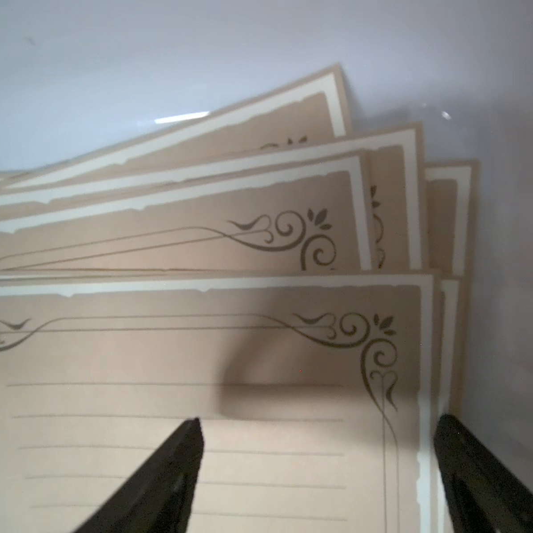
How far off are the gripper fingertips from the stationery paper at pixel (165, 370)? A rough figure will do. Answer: about 5 centimeters
